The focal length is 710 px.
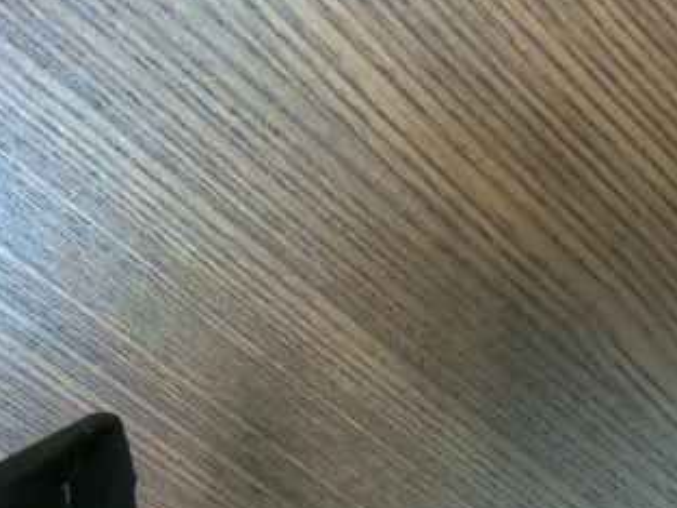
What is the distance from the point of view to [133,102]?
0.136 m

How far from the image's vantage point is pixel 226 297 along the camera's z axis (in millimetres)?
144

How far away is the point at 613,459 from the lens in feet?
0.466

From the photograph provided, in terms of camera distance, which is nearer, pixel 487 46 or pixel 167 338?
pixel 487 46

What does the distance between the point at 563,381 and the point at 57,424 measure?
0.335 feet

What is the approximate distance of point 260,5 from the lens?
12.7 cm

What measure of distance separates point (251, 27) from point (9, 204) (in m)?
0.057

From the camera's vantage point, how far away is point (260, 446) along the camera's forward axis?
0.152 meters

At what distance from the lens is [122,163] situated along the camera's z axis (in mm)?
139

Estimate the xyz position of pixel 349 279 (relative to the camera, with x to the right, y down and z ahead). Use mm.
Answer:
(3, 5, 139)

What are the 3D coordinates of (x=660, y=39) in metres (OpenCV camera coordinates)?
(0.059, -0.039, 0.118)

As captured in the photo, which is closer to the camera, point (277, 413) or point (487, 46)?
point (487, 46)

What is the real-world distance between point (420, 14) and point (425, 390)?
0.241ft

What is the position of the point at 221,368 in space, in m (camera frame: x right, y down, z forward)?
(-0.022, 0.022, 0.148)

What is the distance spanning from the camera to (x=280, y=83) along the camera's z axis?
0.131 meters

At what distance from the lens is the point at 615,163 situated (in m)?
0.125

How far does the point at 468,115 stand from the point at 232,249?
0.169 feet

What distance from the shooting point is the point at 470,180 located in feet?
0.428

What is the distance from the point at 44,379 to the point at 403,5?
0.332ft

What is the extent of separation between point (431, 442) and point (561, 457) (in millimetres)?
27
